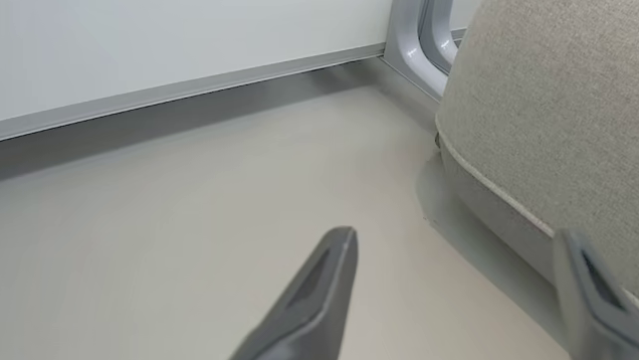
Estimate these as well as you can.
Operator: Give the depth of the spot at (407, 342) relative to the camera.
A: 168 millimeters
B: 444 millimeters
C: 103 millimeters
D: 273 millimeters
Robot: B
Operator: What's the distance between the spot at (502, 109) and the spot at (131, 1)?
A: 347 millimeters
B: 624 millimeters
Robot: A
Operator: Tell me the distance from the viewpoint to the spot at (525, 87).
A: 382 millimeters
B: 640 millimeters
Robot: A
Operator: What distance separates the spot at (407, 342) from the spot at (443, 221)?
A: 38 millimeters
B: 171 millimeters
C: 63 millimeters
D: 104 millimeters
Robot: B
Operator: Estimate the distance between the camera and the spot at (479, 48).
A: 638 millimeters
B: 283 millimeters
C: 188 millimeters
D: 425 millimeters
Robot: D
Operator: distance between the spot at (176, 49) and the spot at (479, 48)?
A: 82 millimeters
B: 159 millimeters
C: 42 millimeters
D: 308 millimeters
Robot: D
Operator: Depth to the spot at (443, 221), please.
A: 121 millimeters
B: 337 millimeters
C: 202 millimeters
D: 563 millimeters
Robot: D
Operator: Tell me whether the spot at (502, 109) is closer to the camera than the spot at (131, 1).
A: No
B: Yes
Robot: B
